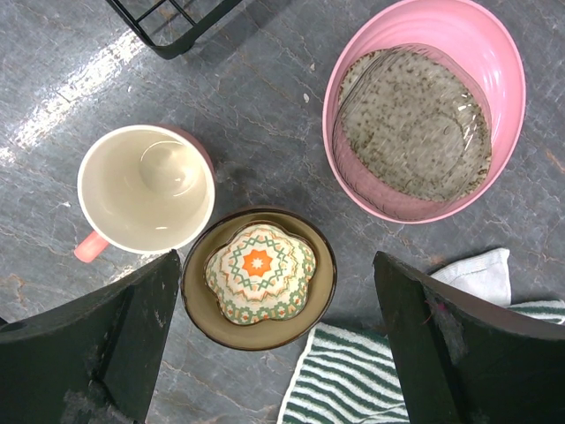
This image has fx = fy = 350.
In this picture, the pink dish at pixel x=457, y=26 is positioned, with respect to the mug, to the right.
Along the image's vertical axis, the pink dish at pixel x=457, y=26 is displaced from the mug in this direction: up.
